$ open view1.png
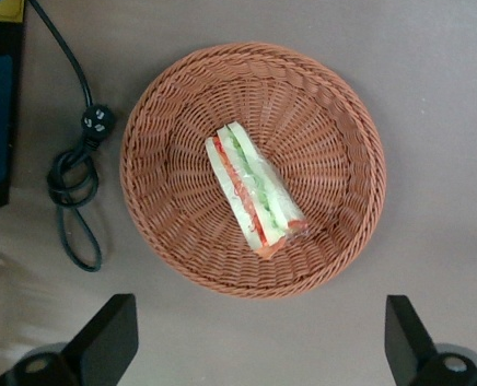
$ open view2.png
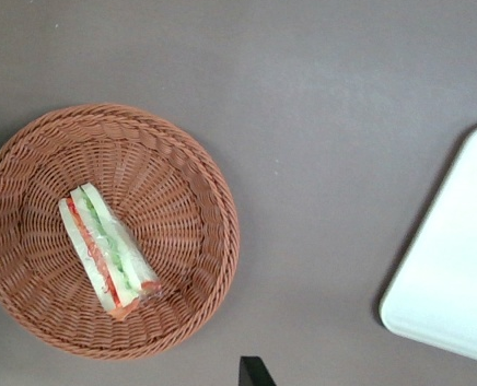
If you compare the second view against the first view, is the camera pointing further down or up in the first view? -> Down
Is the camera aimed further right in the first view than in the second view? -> No
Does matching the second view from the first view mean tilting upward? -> Yes
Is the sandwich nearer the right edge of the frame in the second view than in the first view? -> No
